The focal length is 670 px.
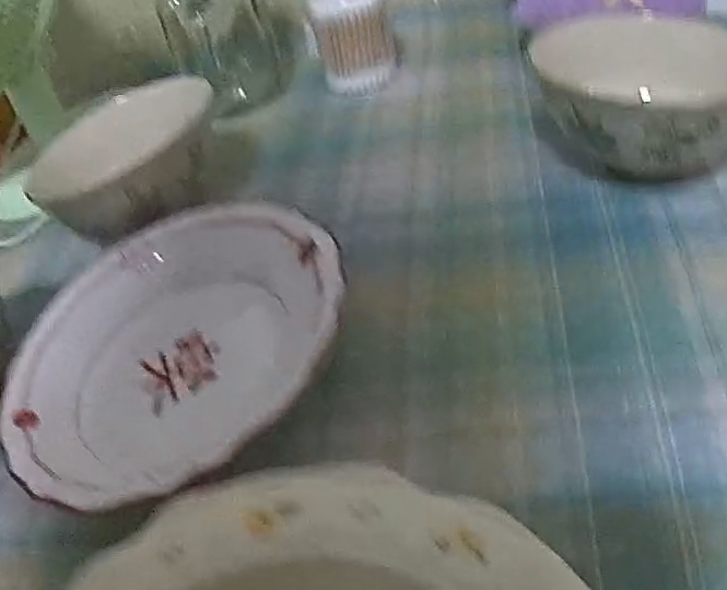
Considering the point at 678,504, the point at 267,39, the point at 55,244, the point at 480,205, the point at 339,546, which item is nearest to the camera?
the point at 339,546

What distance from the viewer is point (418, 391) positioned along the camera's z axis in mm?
271

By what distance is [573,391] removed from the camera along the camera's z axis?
0.824 ft

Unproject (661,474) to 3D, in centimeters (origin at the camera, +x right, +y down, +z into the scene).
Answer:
(10.5, 6.2, 21.5)

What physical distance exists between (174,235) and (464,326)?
166mm

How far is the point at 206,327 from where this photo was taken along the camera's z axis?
32.5 centimetres

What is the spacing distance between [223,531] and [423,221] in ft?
0.673

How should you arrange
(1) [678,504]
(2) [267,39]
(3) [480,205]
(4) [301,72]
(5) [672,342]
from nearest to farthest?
1. (1) [678,504]
2. (5) [672,342]
3. (3) [480,205]
4. (2) [267,39]
5. (4) [301,72]

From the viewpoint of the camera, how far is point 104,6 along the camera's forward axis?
0.588 metres

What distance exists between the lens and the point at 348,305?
31.9 centimetres

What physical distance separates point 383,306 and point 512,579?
0.167 metres

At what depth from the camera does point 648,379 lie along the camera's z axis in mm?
247

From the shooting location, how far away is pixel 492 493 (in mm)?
228

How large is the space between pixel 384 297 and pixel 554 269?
8.0 centimetres

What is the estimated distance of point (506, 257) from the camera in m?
0.318

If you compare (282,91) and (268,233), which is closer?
(268,233)

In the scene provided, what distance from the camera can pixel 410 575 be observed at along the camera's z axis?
0.174 meters

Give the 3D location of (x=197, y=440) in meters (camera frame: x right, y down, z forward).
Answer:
(-0.072, 0.058, 0.276)

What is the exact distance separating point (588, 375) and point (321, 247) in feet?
0.424

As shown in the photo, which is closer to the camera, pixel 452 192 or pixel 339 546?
pixel 339 546

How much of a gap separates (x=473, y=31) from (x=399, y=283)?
1.040 ft

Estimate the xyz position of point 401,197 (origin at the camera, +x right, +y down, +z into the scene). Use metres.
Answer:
(0.020, -0.055, 0.374)

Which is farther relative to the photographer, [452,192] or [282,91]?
[282,91]
